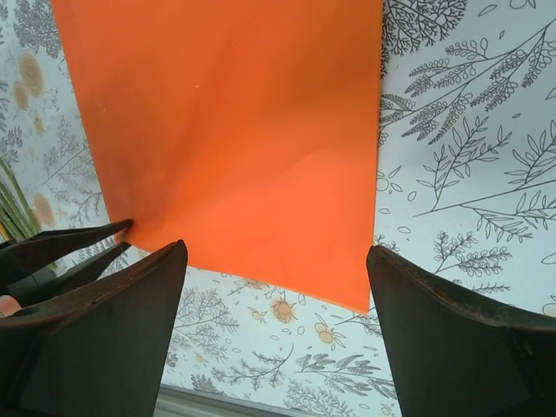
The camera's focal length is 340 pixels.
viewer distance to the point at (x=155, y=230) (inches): 12
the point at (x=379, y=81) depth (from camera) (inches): 7
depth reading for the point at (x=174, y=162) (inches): 11
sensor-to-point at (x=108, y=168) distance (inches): 13
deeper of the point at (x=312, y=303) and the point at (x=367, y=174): point at (x=312, y=303)
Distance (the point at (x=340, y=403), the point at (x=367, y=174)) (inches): 7
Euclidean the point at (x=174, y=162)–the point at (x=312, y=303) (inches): 6
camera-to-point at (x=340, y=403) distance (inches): 11
